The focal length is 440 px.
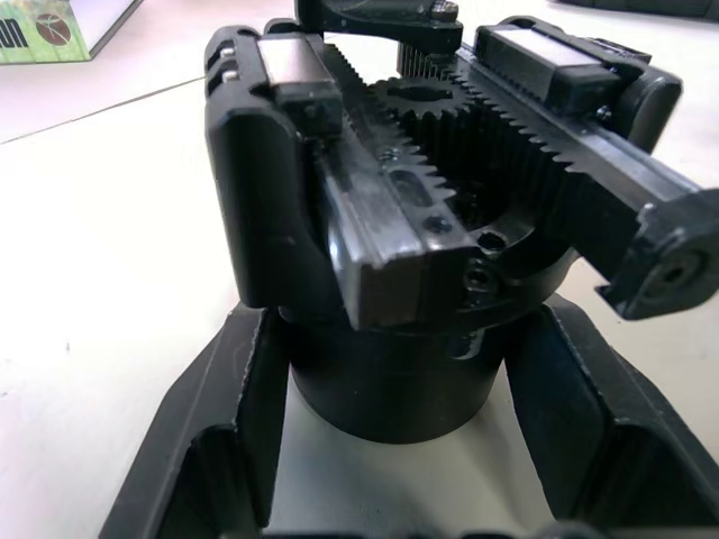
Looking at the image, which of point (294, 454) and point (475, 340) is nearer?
point (475, 340)

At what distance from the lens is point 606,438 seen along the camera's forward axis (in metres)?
0.059

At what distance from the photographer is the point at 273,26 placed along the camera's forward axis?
0.235 feet

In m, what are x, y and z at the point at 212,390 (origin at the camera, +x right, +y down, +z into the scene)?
(-0.020, 0.017, 0.062)

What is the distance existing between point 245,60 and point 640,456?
0.251 ft

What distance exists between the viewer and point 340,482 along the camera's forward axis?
0.090 m

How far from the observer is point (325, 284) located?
0.202ft

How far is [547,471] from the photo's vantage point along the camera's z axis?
71 mm

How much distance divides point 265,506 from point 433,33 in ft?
0.265

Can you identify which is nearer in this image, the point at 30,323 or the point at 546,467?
the point at 546,467

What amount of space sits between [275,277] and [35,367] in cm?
8.7

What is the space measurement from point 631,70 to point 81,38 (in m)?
0.301

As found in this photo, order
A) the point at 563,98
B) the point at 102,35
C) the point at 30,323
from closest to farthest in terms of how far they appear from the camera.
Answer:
the point at 563,98 → the point at 30,323 → the point at 102,35

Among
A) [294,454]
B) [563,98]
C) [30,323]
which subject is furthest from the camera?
[30,323]

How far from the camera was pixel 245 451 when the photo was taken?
6.0 cm

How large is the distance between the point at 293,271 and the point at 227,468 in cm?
2.8

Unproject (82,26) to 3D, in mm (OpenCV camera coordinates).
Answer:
(-165, -143, 262)

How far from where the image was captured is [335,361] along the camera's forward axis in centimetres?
7.5

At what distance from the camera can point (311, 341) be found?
76 mm

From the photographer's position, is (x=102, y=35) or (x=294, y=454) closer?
(x=294, y=454)

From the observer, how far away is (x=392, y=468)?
3.62 inches

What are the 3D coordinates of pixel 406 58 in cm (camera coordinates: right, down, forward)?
(0.9, -3.8, 8.0)

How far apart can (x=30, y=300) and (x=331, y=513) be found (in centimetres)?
10.5
